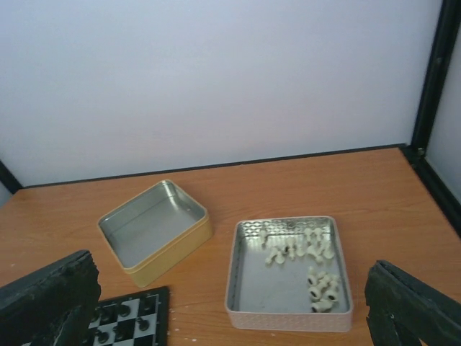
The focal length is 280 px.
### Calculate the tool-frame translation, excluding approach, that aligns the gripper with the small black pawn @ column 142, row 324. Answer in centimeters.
13.6 centimeters left and 32.7 centimeters down

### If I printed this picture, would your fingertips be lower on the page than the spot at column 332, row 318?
no

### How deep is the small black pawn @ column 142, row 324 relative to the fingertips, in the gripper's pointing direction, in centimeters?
19.6 centimeters

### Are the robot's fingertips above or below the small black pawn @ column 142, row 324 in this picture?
above

